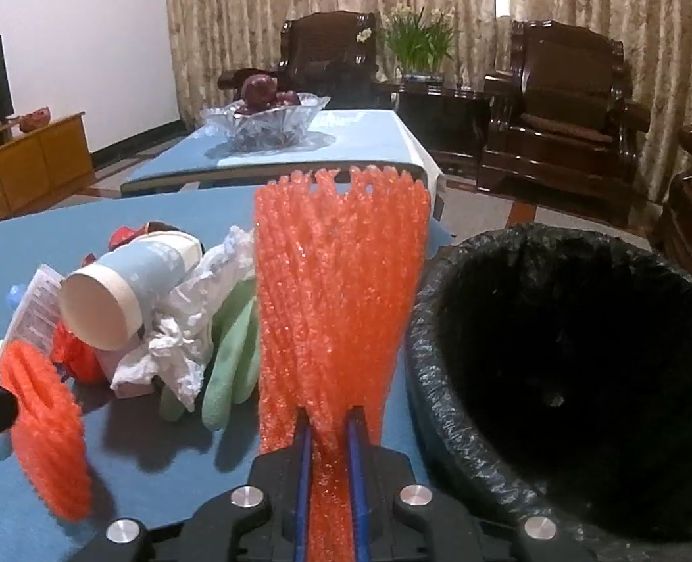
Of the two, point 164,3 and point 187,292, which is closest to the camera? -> point 187,292
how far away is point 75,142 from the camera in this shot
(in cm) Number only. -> 243.1
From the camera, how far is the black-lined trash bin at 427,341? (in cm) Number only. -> 24.1
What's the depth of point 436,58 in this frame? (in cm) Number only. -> 199.8
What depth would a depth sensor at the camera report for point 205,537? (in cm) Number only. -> 5.9
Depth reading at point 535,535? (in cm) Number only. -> 5.9
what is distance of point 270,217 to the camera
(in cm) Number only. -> 14.2
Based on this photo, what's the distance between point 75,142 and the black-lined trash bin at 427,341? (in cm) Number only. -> 321.6
